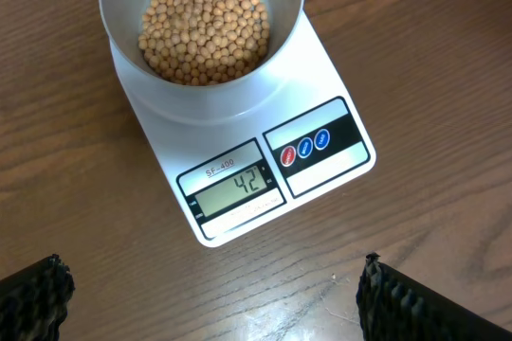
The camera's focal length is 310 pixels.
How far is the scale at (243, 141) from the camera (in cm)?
23.4
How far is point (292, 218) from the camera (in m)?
0.246
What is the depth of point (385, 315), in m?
0.084
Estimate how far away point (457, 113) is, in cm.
24.9
